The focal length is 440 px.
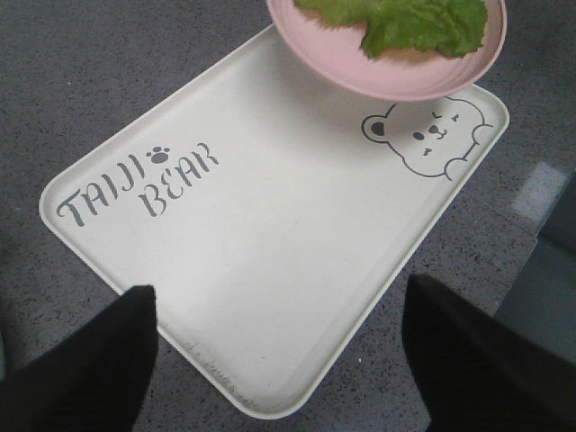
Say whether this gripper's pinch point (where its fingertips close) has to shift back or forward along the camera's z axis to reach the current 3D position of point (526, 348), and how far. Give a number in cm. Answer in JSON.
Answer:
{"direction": "back", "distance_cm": 4.0}

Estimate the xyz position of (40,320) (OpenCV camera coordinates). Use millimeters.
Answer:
(-172, 90, 325)

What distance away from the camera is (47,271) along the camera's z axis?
1.136 feet

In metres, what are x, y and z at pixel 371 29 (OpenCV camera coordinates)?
(0.079, -0.142, 0.377)

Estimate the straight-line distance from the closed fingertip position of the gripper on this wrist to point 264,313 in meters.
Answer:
0.22

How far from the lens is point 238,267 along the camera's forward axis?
35.0 centimetres

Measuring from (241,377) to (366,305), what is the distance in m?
0.10

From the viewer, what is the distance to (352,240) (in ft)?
1.20

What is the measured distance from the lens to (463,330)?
0.287ft

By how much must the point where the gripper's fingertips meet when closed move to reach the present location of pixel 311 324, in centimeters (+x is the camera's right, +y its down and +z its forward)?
(2.5, 6.3, 20.6)

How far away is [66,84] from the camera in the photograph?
458 mm

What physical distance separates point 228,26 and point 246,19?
0.082ft

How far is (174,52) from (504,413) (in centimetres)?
48.3

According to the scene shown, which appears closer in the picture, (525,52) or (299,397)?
(299,397)

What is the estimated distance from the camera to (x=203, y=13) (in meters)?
0.53

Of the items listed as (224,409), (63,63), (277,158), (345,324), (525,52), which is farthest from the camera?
(525,52)

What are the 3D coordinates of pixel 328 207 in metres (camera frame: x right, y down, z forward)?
(0.044, 0.009, 0.383)

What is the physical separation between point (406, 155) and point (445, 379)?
34.0 cm

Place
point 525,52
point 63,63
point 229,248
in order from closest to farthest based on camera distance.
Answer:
1. point 229,248
2. point 63,63
3. point 525,52

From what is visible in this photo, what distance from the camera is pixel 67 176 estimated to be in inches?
15.04

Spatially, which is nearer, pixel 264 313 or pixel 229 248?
pixel 264 313

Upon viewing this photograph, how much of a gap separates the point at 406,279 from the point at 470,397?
27.6 cm

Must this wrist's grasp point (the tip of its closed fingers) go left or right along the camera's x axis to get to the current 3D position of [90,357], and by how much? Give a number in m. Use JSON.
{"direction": "left", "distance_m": 0.034}

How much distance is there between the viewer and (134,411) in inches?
3.99

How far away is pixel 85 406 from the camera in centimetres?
7.8

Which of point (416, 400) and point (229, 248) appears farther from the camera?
point (229, 248)

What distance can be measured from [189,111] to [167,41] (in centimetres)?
11.5
